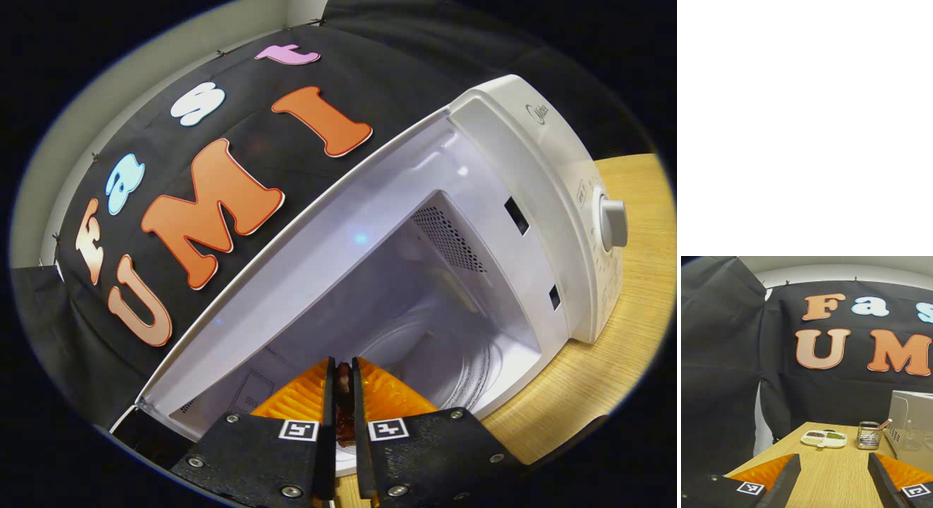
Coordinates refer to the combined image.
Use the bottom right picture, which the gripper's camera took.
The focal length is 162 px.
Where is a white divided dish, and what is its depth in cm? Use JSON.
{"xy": [824, 438], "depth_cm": 60.1}
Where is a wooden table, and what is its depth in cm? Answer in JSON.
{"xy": [832, 507], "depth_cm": 22.6}
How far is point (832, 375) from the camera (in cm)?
90.3
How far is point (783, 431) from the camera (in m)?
1.05
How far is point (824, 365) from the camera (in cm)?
91.0
